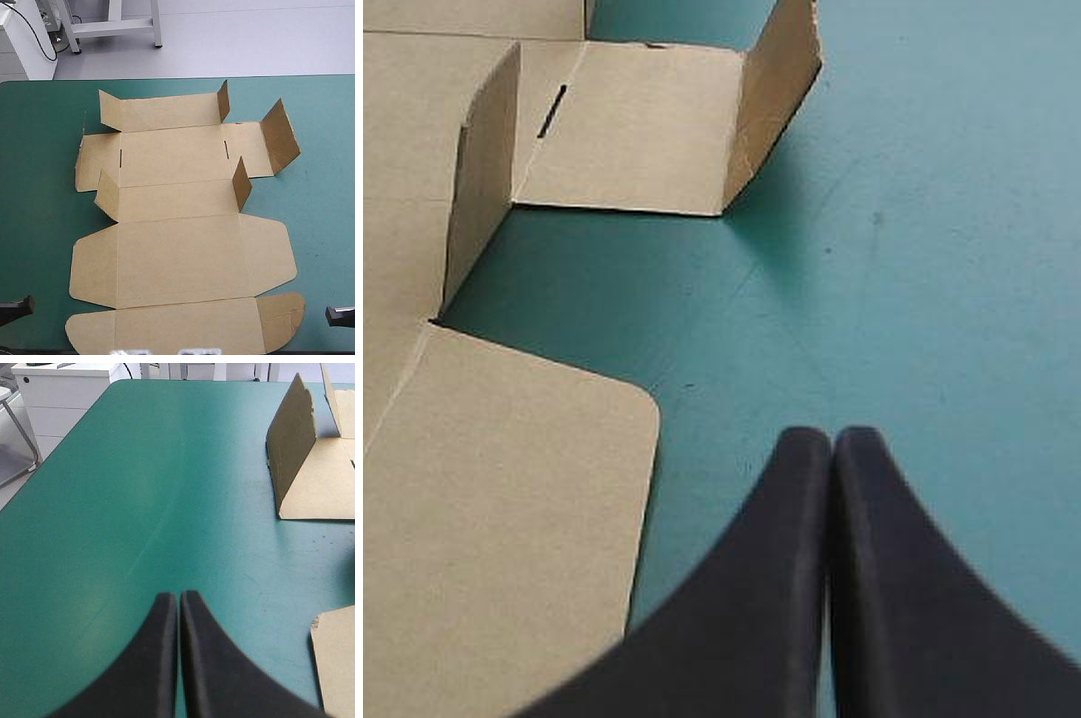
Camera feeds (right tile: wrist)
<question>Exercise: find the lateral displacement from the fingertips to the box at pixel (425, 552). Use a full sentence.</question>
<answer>The TCP must translate sideways to align with the box at pixel (425, 552), by 13.0cm left.</answer>
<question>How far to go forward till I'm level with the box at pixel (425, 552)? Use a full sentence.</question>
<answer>Depth-wise, along the approach, the box at pixel (425, 552) lies in front of the fingers by 13.7cm.</answer>
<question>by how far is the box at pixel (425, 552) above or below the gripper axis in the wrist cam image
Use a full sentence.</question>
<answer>Aligning the fingers with the box at pixel (425, 552), as seen in the wrist camera, takes a vertical move of 12.1cm down.</answer>
